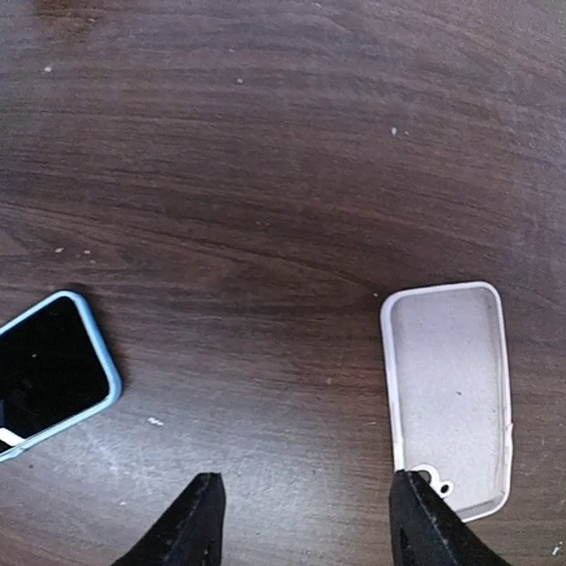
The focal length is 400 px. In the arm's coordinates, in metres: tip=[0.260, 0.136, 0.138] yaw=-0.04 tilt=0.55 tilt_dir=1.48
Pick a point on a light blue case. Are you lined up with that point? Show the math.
Light blue case: pixel (113, 380)
Going straight down, the gripper lands at: (299, 405)
Gap right in the image ≈ -0.107 m
Gap up in the image ≈ 0.015 m
Image right, in the arm's axes = (cos(yaw), sin(yaw)) = (cos(-0.04), sin(-0.04)) = (0.999, -0.040)
Image up, in the arm's axes = (-sin(yaw), cos(yaw)) = (0.040, 0.999)
Move = gap right * image right + gap up * image up = -0.107 * (0.999, -0.040) + 0.015 * (0.040, 0.999) = (-0.106, 0.019) m
Target = tip + move = (0.260, 0.136) + (-0.106, 0.019) = (0.154, 0.155) m
Length of the move = sqrt((-0.106)^2 + 0.019^2) = 0.108 m
Lined up (within 0.02 m)? 0.108 >= 0.02, so no
